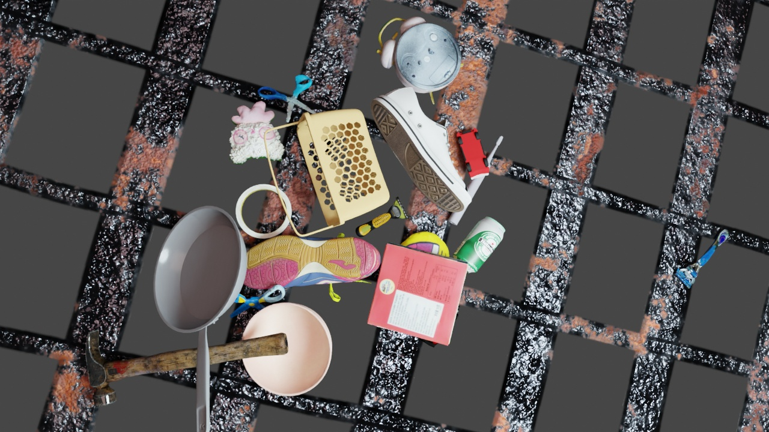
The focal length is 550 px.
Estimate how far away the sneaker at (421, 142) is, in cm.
97.2
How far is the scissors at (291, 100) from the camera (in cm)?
93.8
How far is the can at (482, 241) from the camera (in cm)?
98.9
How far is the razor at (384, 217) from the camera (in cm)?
94.0
